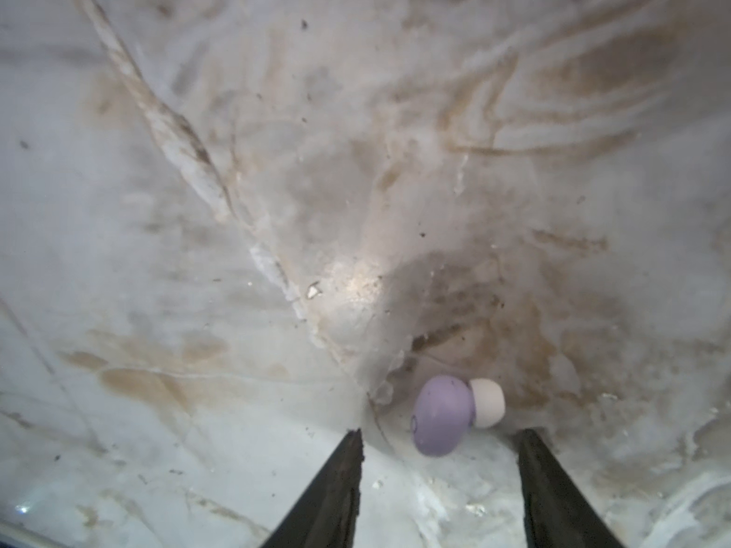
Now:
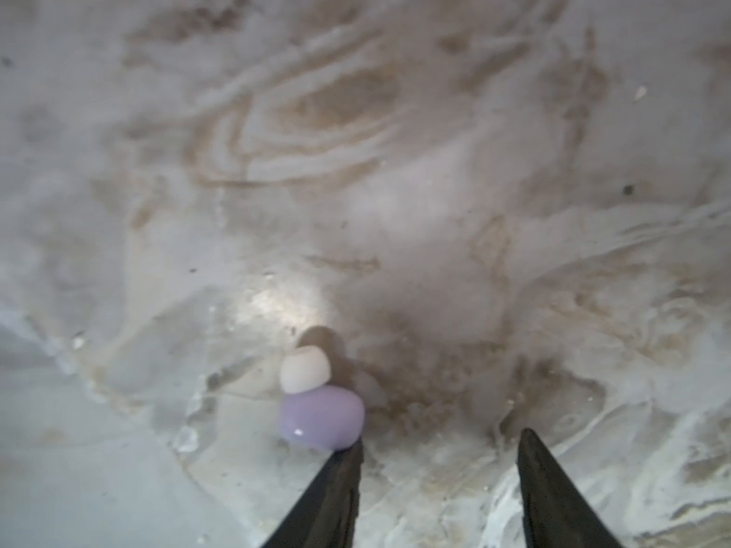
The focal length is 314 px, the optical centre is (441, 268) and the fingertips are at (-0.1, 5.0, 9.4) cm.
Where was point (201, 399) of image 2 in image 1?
[404, 358]
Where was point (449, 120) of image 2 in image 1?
[729, 88]
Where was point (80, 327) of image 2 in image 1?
[317, 277]
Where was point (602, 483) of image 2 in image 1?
out of view
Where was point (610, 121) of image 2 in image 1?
out of view
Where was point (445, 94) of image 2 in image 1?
out of view
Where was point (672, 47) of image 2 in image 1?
out of view
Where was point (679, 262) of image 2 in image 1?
out of view
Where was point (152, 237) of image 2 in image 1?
[394, 199]
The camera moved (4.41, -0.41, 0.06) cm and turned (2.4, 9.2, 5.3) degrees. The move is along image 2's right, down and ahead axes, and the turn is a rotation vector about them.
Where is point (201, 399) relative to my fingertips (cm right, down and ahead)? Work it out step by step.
Same point in image 1: (404, 358)
Lens distortion: small
With the camera's turn undone = (404, 358) rotated by (-2.4, -9.2, -5.3) degrees = (360, 381)
Shift in x = 360 − 201 = 159 px
Pixels from centre = 360 − 441 = -81 px
Depth = (focal length × move right − pixels from centre × move ahead) / shift = (314 × 4.41 − (-81) × 0.06) / 159 = (1384.74 − (-4.86)) / 159 = 1389.6 / 159 = 8.7 cm
Right of the camera ≈ -6.6 cm
Down from the camera ≈ 3.4 cm
Offset = (right, down, depth) − fingertips = (-6.6, 3.4, 8.7) − (-0.1, 5.0, 9.4) = (-6.5, -1.6, -0.7) cm
Would closing now pinch that exact spot? no
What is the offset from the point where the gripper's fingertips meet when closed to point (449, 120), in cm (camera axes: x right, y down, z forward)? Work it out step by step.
Same point in image 1: (729, 88)
Lens distortion: small
With the camera's turn undone = (729, 88) rotated by (-2.4, -9.2, -5.3) degrees = (629, 104)
Shift in x = 629 − 449 = 180 px
Pixels from centre = 629 − 441 = 188 px
Depth = (focal length × move right − pixels from centre × move ahead) / shift = (314 × 4.41 − 188 × 0.06) / 180 = (1384.74 − 11.28) / 180 = 1373.46 / 180 = 7.6 cm
Right of the camera ≈ 0.2 cm
Down from the camera ≈ -3.4 cm
Offset = (right, down, depth) − fingertips = (0.2, -3.4, 7.6) − (-0.1, 5.0, 9.4) = (0.3, -8.4, -1.8) cm
Would closing now pinch that exact spot? no
